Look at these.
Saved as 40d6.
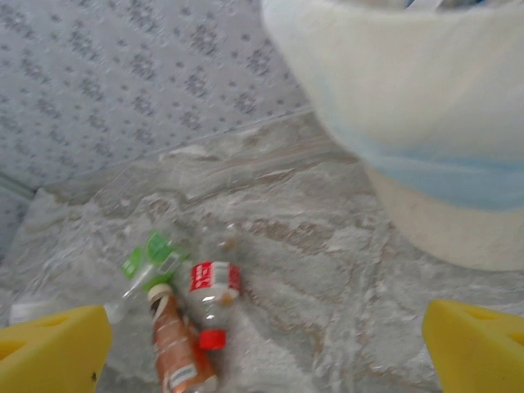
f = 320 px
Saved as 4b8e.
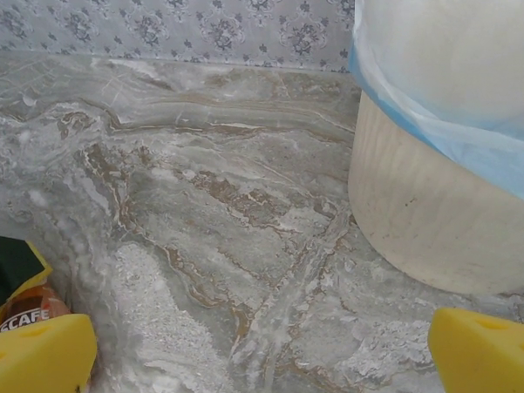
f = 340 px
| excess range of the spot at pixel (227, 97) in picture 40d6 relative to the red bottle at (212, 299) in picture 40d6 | 16.8 cm. |
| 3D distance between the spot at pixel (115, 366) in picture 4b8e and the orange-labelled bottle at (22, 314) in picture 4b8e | 9.3 cm. |
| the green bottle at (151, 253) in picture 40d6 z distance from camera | 44.5 cm. |
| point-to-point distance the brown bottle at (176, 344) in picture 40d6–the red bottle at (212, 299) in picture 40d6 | 6.3 cm. |
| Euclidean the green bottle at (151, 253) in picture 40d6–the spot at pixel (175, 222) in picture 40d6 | 9.9 cm. |
